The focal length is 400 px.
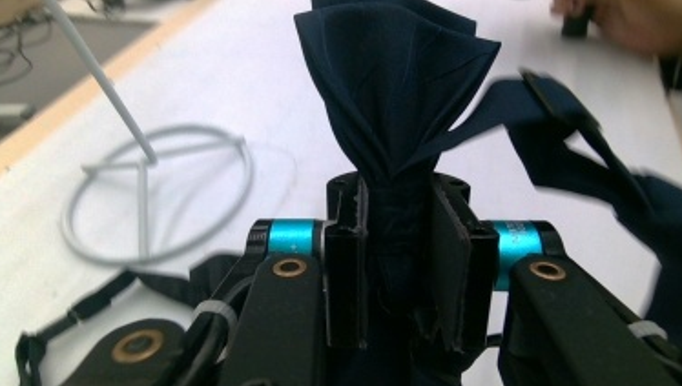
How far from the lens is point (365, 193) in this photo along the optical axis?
9.8cm

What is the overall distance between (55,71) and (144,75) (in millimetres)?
1787

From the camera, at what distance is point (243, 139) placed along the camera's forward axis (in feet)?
1.061

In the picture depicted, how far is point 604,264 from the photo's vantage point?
22.0 centimetres

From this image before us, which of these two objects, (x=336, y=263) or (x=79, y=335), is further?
(x=79, y=335)

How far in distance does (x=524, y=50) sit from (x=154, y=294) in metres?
0.378

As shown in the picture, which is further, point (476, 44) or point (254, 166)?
point (254, 166)

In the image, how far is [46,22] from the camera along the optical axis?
214.6 centimetres

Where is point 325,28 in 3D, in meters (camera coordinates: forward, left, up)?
(0.094, 0.004, 0.039)

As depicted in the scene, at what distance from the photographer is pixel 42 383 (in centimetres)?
21.1

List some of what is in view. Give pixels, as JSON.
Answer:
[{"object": "tie", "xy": [398, 106]}]

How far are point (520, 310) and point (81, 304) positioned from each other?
0.785 feet

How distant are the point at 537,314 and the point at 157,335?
0.058 meters

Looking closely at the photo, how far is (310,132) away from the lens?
0.325 meters

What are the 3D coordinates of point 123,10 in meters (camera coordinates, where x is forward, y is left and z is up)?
(2.063, 1.126, 0.950)

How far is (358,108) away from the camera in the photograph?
95 mm

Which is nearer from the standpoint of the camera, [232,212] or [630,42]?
[232,212]

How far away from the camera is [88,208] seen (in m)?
0.293
